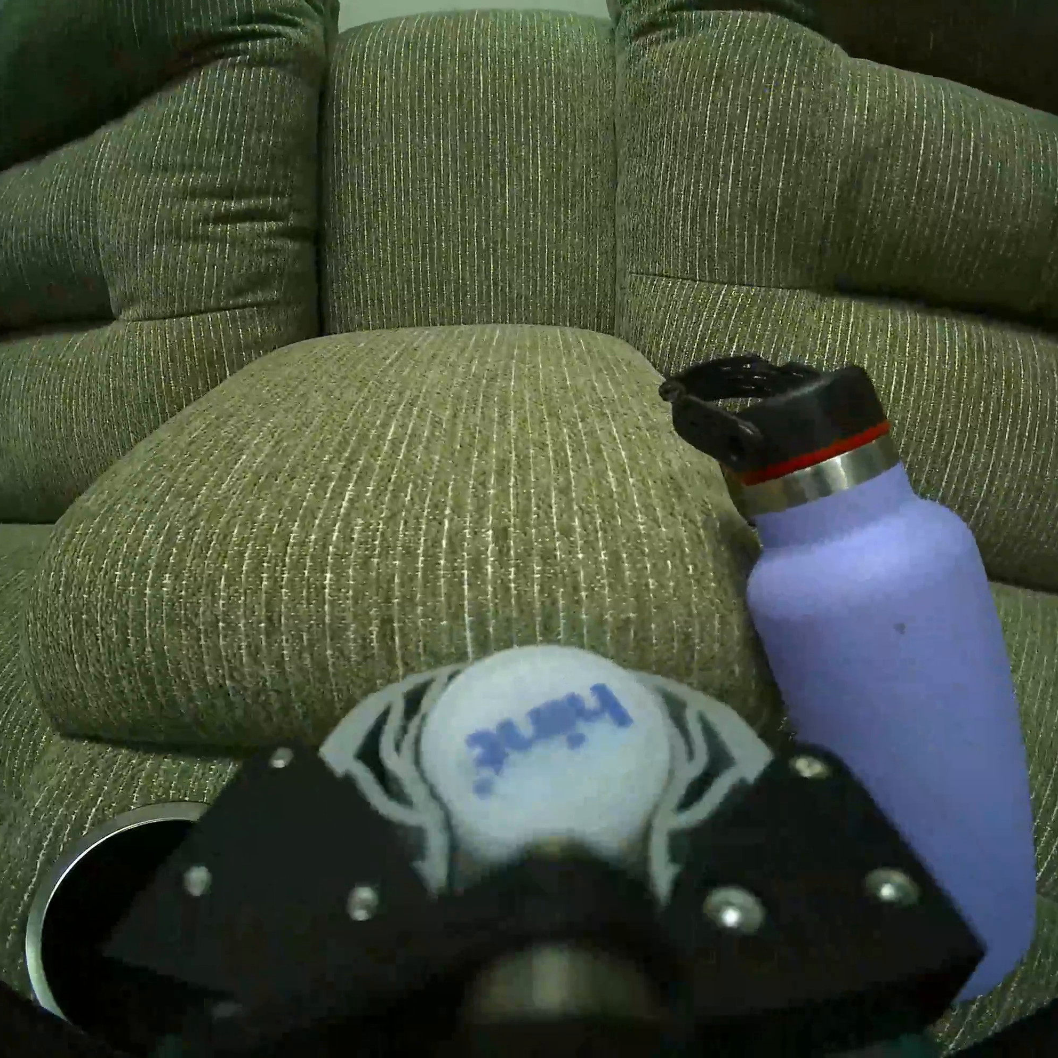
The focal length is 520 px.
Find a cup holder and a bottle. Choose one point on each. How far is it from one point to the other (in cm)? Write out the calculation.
Cup holder: at (110, 883), depth ≈ 15.3 cm
Bottle: at (873, 615), depth ≈ 13.2 cm
Difference in the image plane ≈ 27.8 cm
Depth difference = 15.3 - 13.2 = 2.1 cm
Straight-line distance = sqrt(difference in the image plane^2 + depth difference^2) = sqrt(27.8^2 + 2.1^2) = 27.9 cm
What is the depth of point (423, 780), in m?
0.072
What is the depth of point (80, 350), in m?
0.407
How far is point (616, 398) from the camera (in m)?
0.268
